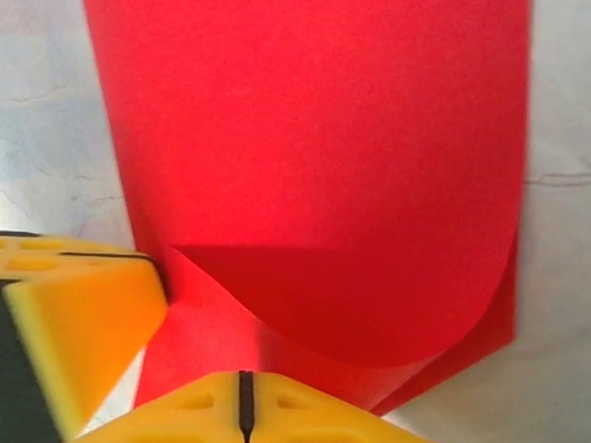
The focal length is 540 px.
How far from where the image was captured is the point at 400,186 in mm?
81

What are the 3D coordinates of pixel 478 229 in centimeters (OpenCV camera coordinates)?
(2.5, 0.1, 7.6)

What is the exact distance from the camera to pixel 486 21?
6.8 centimetres

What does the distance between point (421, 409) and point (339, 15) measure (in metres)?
0.065

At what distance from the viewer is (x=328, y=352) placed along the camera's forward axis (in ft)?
0.327

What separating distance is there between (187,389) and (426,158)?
49mm

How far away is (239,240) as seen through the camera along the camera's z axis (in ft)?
0.354

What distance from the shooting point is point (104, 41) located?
121 mm

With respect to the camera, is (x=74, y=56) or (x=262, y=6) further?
(x=74, y=56)

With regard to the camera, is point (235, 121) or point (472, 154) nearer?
point (472, 154)

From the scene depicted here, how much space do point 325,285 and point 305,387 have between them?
0.019 m

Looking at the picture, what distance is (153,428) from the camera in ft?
0.229

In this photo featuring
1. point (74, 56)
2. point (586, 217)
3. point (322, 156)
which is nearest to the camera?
point (586, 217)

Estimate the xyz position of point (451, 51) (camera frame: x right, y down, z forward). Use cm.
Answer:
(2.0, -2.2, 7.1)

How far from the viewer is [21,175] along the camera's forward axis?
0.579 ft

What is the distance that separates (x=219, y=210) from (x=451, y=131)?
0.171ft

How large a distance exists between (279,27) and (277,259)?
4.2 cm

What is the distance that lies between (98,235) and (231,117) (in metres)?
0.071

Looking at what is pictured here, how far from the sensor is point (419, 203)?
0.262ft

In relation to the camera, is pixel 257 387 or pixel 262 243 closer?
pixel 257 387

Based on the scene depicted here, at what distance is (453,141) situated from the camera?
7.4 centimetres

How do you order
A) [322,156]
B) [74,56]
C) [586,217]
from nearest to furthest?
[586,217], [322,156], [74,56]

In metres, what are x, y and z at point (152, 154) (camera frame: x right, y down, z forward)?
(-0.033, -0.015, 0.120)
